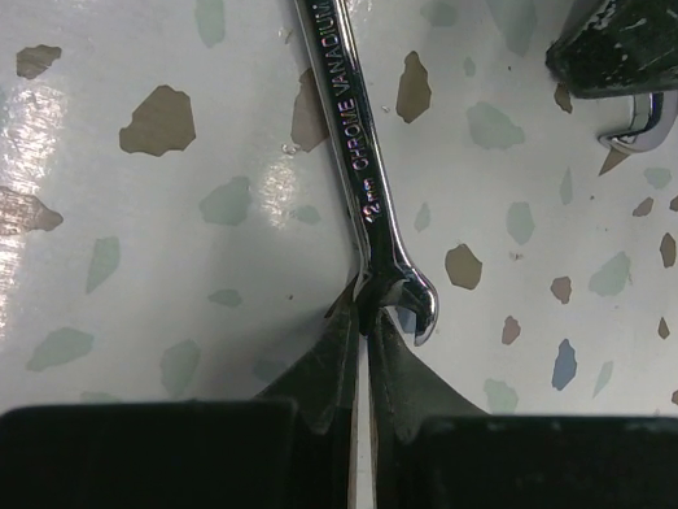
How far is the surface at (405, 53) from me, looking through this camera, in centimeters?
It's roughly 14.3 cm from the lens.

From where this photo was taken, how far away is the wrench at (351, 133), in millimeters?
I'd estimate 136 mm.

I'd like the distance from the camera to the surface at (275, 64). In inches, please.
Roughly 5.3 in.

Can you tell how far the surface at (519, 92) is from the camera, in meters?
Close to 0.156 m.

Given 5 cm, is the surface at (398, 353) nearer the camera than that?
no

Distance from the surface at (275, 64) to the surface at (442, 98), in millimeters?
They're about 50 mm apart.

